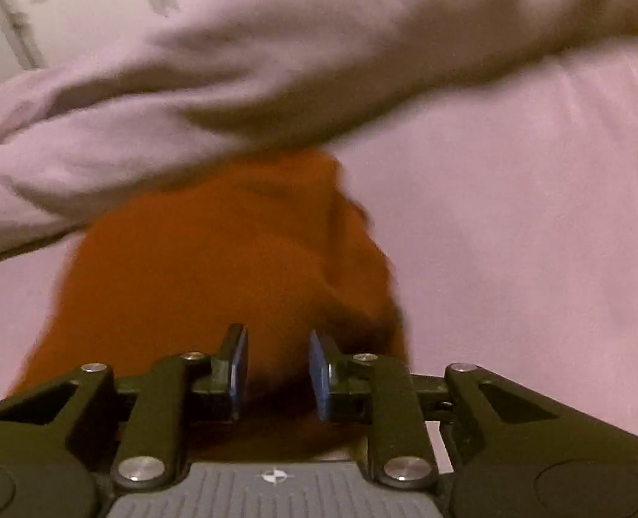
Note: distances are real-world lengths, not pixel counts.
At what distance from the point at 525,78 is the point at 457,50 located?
0.076 m

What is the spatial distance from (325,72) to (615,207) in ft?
0.848

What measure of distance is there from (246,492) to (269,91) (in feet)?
1.220

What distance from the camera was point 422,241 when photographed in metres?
0.274

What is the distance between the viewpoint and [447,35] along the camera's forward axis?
0.362 meters

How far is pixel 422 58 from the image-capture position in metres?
0.373

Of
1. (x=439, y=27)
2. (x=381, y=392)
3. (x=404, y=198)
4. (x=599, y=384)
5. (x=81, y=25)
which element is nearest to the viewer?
(x=381, y=392)

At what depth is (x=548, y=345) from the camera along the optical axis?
18.8cm

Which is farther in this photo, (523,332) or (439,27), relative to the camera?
(439,27)

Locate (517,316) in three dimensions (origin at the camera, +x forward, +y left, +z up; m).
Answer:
(0.207, -0.098, -0.029)

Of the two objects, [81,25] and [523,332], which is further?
[81,25]

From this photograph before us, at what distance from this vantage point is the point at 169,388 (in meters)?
0.082

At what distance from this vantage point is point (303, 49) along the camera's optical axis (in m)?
0.367

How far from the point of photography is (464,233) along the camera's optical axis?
0.265 meters

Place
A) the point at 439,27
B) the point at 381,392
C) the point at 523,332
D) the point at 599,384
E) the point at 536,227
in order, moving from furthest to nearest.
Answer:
the point at 439,27
the point at 536,227
the point at 523,332
the point at 599,384
the point at 381,392

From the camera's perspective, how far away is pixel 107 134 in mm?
428

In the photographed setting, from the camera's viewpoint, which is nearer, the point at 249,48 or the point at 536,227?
the point at 536,227

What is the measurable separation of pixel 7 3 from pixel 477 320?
99.46 inches

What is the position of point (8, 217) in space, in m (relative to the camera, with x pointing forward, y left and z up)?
(0.452, 0.374, 0.046)

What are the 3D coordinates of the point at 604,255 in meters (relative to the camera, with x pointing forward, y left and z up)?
(0.214, -0.158, 0.000)

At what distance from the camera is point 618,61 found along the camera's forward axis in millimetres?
353

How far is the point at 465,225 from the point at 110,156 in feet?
1.153

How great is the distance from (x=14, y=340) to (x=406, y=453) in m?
0.406
